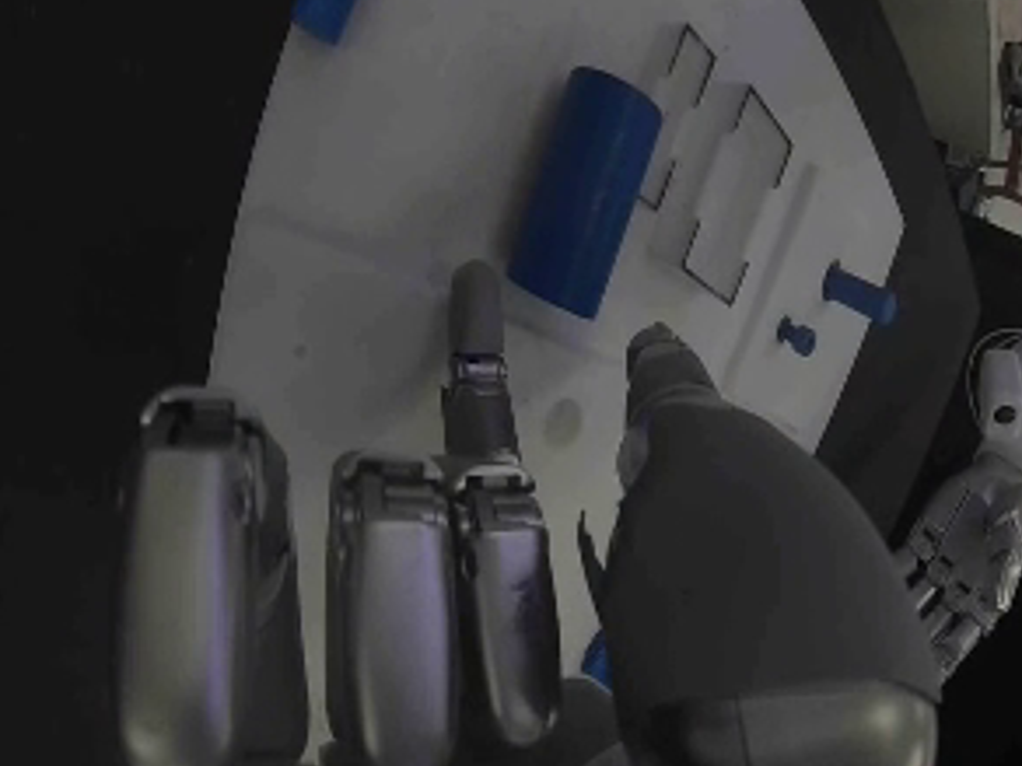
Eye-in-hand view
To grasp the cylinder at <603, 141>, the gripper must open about 3 centimetres.
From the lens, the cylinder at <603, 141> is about 13 centimetres away.
